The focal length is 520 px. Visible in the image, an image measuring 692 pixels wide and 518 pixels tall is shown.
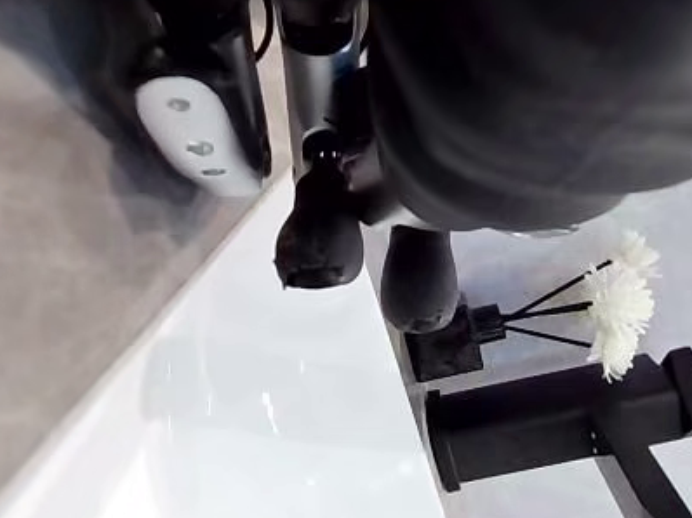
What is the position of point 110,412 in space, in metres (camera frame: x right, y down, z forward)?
(-0.058, 0.038, 0.140)

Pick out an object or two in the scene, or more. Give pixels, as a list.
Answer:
- black tap [592, 425]

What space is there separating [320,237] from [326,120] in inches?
1.17

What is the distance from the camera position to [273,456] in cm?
22.2

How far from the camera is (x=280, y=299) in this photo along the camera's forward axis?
195mm

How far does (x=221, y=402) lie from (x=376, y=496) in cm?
8.6

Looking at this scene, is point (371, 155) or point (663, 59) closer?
point (663, 59)

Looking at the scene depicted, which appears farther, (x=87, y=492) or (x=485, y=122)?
(x=87, y=492)

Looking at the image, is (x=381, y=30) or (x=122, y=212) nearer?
(x=381, y=30)

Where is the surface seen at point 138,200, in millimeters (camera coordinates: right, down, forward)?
(-51, -15, 135)

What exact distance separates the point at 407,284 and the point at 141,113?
0.062m

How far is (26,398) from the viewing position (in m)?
0.108

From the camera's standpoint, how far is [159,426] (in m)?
0.177

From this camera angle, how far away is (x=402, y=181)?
0.249ft

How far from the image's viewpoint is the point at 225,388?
202mm

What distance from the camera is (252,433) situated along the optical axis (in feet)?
0.703

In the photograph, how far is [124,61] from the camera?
10.9 cm

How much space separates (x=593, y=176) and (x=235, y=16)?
6.5 centimetres
